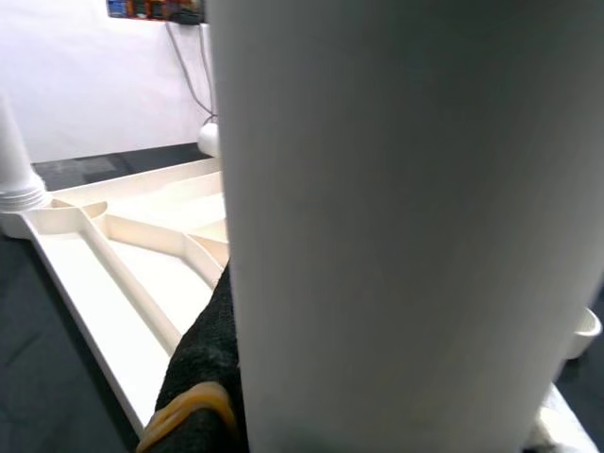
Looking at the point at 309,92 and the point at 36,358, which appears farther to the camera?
the point at 36,358

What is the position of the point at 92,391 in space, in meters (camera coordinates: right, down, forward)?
(-0.121, 0.102, 0.223)

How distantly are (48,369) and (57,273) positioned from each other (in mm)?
86

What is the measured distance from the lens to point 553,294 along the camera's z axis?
1.95 inches

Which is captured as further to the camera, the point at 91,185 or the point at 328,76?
the point at 91,185

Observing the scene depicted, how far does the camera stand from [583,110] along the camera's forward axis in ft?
0.126

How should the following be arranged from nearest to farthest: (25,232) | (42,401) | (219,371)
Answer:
(219,371) → (42,401) → (25,232)

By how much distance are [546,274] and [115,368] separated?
242 millimetres

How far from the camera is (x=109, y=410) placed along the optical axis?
0.702ft

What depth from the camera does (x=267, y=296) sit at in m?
0.055

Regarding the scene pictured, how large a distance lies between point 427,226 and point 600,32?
0.024m

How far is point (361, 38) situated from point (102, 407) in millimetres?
247

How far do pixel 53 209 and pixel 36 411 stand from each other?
19.0 centimetres

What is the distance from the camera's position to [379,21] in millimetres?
37

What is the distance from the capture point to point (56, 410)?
21.3 cm

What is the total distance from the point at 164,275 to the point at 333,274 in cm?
28.6

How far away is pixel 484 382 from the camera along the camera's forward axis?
2.13 inches

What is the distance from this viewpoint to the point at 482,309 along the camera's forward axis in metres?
0.048

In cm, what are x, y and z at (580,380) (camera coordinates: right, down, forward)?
(18.6, 10.8, 25.0)

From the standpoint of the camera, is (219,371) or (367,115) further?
(219,371)

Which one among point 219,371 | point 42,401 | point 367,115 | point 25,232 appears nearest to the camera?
point 367,115

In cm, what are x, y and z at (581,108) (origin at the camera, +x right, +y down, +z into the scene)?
(2.8, -1.1, 3.8)

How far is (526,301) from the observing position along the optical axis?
0.159ft
